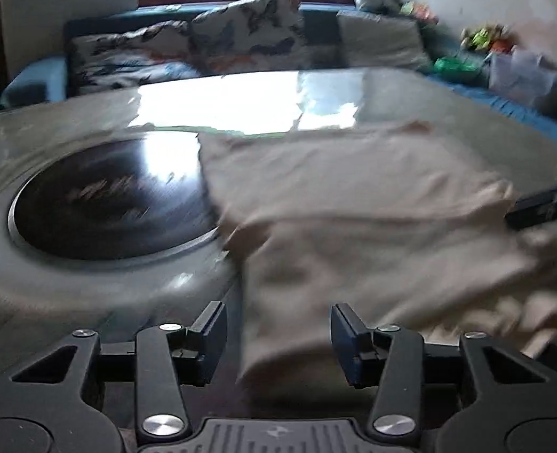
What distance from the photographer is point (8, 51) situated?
5.317 ft

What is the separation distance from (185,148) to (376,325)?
11.58 inches

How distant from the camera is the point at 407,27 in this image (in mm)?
2235

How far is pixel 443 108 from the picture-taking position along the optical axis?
1.890ft

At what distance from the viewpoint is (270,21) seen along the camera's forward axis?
1941 millimetres

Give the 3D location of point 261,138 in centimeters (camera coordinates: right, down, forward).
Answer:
(-1.8, -9.6, 42.5)

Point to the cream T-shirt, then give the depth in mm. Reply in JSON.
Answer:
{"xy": [363, 224], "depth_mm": 260}

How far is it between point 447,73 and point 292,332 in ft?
7.542

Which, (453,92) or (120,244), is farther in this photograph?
(453,92)

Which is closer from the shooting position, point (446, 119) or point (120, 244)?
point (120, 244)

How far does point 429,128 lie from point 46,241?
1.448ft

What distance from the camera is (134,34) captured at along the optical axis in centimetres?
172.1

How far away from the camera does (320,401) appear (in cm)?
16.6

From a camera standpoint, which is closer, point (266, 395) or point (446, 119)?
point (266, 395)

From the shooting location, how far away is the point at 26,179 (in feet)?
1.134

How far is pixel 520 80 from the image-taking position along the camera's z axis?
1.749 metres

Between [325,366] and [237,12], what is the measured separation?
2.087m

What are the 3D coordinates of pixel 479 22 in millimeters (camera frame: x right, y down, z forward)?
(1347, -1345, 2133)
